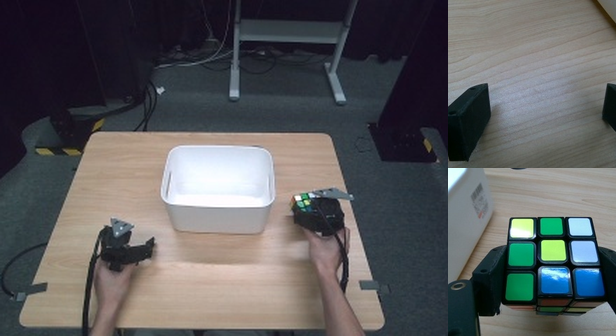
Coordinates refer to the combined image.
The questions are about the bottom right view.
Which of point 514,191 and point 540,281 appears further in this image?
point 514,191

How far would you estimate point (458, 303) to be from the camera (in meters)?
0.057

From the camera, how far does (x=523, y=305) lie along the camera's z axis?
0.081 metres

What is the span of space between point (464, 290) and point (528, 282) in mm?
33

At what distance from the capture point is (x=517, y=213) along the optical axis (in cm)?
23.0

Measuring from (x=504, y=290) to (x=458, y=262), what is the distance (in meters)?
0.100

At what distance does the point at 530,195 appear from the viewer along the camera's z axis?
0.250 metres

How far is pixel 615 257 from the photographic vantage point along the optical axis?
0.263 ft

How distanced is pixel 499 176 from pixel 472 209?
147 mm

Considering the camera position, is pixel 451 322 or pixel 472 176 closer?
pixel 451 322

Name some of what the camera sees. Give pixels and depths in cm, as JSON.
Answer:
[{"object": "puzzle cube", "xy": [553, 260], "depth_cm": 8.9}]

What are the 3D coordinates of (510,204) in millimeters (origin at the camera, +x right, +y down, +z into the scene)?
(-33, -74, 241)

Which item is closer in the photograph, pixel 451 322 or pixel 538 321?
pixel 451 322

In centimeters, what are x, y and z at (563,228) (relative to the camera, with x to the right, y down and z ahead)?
(2.1, -1.5, 9.9)

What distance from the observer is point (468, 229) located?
16.8cm

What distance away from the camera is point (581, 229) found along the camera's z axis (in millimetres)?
97

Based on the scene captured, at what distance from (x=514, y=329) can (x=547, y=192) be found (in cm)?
20.8

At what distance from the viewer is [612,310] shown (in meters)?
0.151
